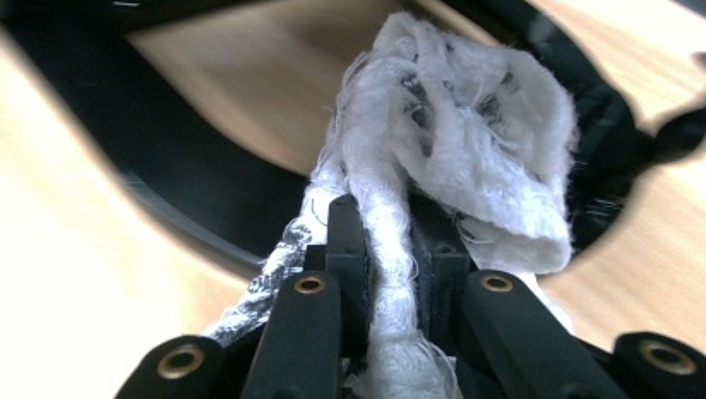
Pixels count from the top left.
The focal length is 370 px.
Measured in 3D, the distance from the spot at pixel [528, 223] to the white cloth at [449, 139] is 3 cm.
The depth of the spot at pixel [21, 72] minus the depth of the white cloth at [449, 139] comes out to 5 cm.
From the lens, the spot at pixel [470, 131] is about 9 cm away.
